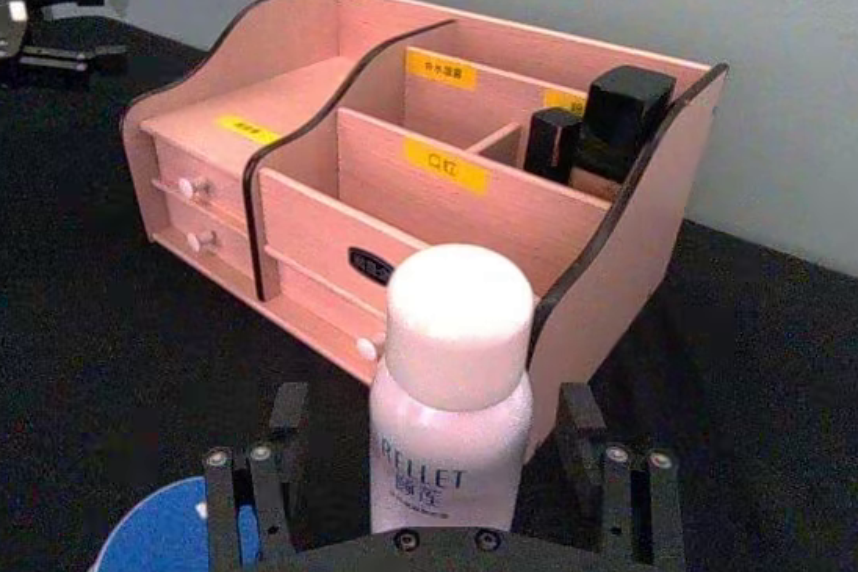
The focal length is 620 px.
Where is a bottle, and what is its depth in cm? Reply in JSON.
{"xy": [451, 401], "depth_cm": 14.4}
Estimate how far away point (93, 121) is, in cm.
56.4
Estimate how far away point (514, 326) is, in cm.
13.8
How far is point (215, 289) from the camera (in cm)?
36.6
